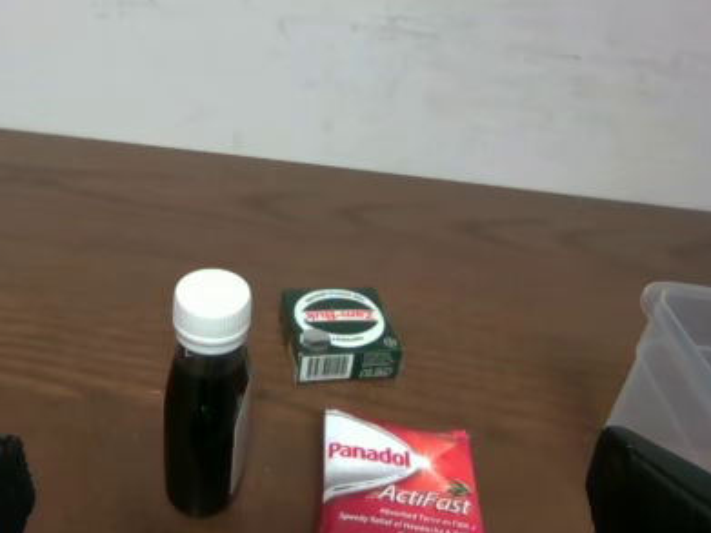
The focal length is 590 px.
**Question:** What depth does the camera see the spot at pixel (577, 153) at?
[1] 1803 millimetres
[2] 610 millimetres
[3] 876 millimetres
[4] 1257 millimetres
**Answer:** 2

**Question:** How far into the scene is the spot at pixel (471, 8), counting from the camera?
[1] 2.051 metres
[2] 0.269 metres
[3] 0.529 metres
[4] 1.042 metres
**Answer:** 3

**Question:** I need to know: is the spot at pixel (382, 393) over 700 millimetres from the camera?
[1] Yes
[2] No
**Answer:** 2

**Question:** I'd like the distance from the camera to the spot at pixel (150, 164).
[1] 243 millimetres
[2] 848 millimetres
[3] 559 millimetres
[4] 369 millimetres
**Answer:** 3

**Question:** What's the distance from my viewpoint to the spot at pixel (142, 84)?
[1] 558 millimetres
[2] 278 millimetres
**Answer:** 1

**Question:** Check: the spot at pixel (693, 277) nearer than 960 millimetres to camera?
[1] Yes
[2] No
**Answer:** 1

